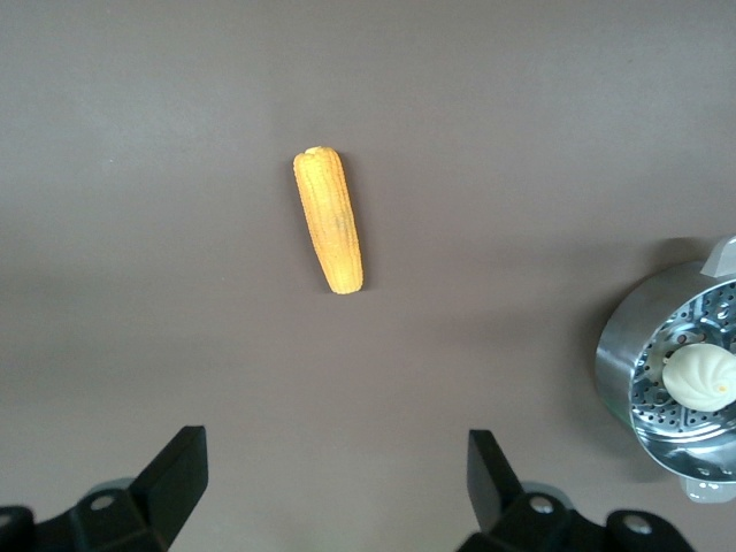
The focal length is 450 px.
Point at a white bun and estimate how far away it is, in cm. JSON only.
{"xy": [699, 374], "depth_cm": 49.4}
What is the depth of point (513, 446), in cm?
56.8
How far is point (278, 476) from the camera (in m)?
0.580
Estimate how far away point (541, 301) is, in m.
0.520
